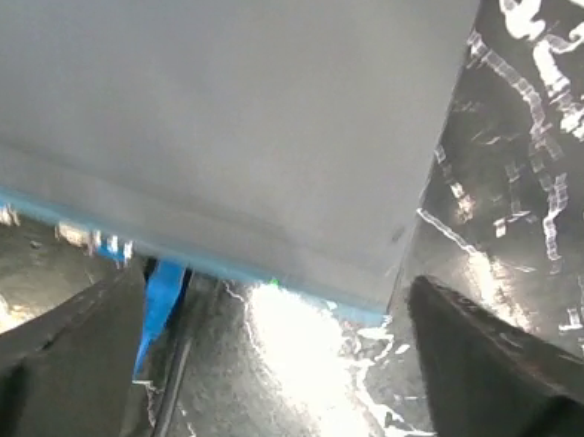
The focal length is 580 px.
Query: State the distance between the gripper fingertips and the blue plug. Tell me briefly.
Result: Measured from the fingertips, the blue plug is 10.8 cm away.
